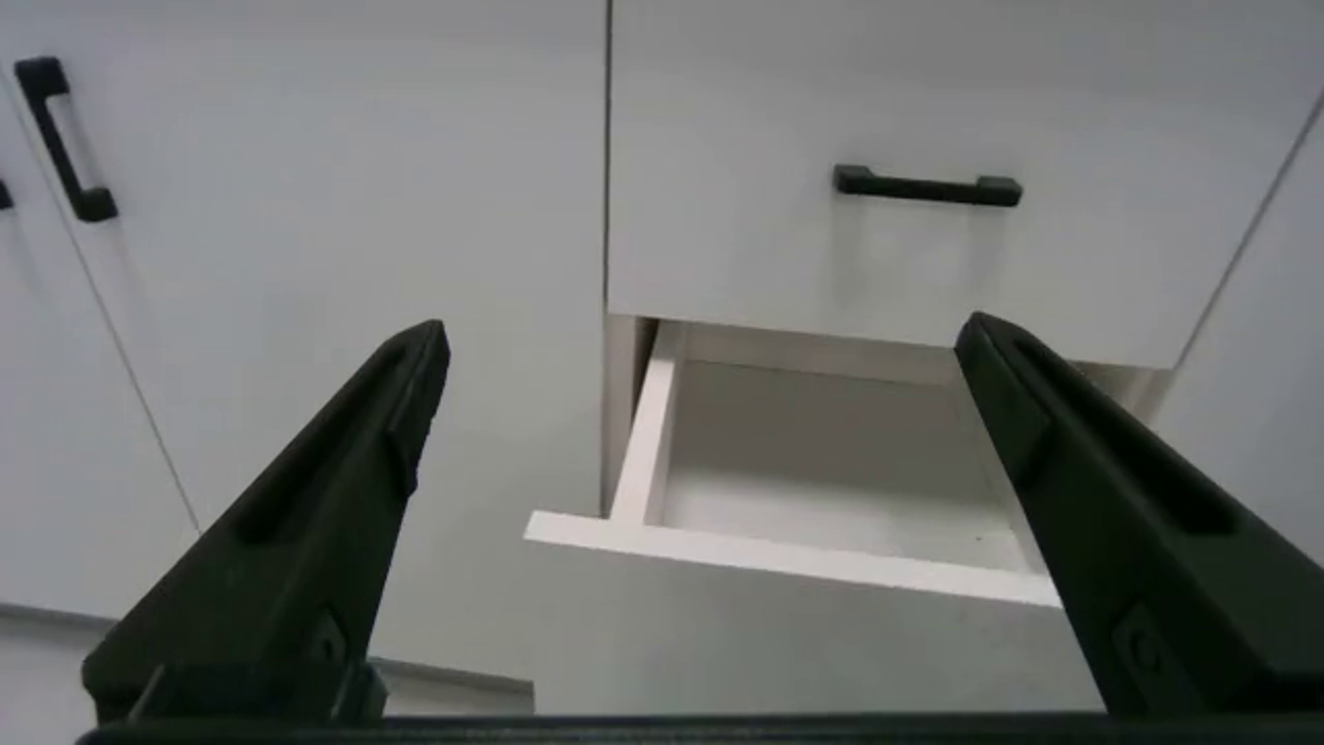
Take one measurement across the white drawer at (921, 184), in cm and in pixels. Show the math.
Actual span ≈ 35.7 cm
Endpoints: (611, 184), (1271, 184)
Span in pixels = 1271 − 611 = 660 px
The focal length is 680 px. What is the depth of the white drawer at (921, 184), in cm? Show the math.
Depth = focal length × actual span ÷ span in pixels = 680 × 35.7 ÷ 660 = 36.8 cm
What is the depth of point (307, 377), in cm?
50.6
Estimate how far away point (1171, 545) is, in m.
0.077
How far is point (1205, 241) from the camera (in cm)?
37.3
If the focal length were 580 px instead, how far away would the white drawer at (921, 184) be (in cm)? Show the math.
Depth = focal length × actual span ÷ span in pixels = 580 × 35.7 ÷ 660 = 31.4 cm
